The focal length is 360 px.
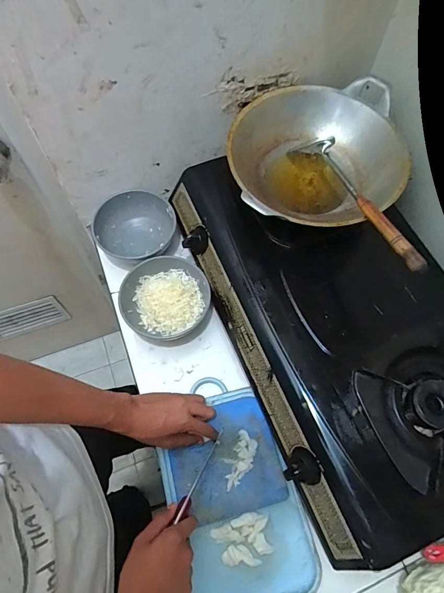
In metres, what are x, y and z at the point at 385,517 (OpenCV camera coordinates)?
(0.214, 0.288, 0.472)

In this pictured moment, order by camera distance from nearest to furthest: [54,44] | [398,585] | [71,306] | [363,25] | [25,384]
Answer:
[25,384]
[54,44]
[398,585]
[363,25]
[71,306]

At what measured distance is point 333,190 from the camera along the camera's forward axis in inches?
25.63

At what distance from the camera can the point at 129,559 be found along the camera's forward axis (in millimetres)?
448

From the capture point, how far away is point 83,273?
105.2 centimetres

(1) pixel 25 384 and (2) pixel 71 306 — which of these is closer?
(1) pixel 25 384

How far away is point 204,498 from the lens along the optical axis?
55.4 cm

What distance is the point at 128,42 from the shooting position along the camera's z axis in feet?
1.628

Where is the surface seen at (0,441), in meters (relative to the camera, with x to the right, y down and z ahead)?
(-0.264, 0.172, 0.430)

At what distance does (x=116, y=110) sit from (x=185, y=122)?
0.410 feet

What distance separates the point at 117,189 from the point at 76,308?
2.109 ft

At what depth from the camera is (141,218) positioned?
0.764 m

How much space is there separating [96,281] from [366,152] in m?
0.817

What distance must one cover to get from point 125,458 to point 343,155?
1.216 meters

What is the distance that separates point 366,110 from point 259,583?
2.554 feet

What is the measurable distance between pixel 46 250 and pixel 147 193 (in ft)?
1.240

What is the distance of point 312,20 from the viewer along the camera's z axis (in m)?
0.563

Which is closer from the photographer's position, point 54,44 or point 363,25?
point 54,44

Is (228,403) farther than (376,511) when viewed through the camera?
Yes

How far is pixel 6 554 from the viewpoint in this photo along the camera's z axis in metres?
0.311

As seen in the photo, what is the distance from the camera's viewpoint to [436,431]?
21.54 inches

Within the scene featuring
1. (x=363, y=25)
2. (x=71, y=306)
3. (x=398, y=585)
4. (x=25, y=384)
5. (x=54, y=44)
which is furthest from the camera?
(x=71, y=306)

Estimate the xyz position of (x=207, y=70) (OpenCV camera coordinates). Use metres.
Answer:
(-0.024, -0.357, 0.571)
